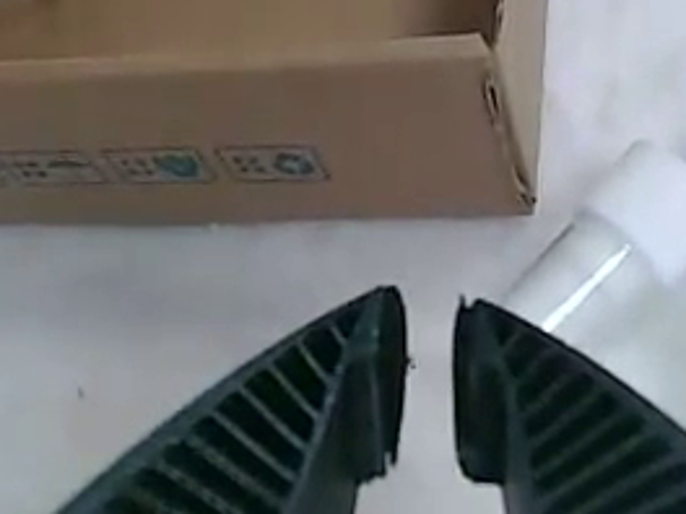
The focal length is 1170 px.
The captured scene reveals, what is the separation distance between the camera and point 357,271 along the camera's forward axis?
232 mm

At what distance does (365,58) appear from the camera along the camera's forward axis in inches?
7.08

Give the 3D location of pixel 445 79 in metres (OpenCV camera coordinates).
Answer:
(0.016, -0.028, 0.180)

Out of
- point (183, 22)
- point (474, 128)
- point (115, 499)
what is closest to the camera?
point (115, 499)

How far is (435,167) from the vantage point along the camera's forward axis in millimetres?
204

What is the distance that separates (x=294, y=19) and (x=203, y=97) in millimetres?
73

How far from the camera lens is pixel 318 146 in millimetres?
203

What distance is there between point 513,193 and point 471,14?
55 mm

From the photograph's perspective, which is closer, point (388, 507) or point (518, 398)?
point (518, 398)

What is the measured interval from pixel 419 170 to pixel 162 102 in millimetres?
45

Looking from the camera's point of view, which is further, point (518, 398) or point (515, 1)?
point (515, 1)

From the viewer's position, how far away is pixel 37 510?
8.98 inches

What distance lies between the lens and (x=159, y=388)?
0.233 meters

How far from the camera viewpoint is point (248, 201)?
22.5 cm

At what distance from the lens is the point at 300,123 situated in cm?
19.7

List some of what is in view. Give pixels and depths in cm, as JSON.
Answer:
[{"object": "white table", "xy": [14, 343], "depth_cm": 24.5}, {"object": "cardboard box", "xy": [141, 120], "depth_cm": 20.3}]

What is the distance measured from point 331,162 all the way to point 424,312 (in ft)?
0.119

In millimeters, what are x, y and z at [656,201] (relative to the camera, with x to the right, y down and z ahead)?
(54, -10, 199)
